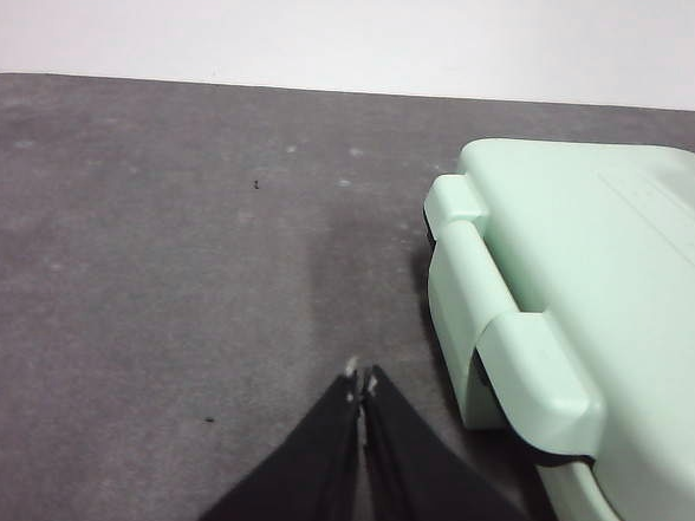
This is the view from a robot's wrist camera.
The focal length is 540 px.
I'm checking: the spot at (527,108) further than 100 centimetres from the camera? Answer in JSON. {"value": false}
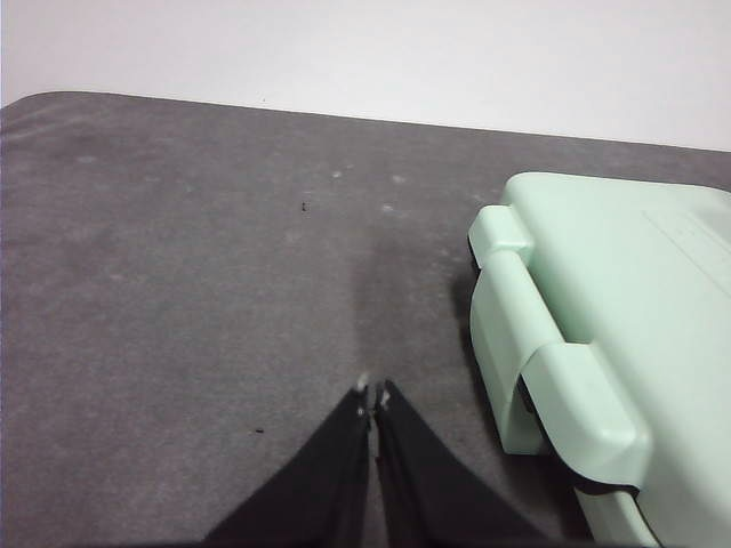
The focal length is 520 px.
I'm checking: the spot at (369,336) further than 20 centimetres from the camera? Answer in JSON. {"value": true}
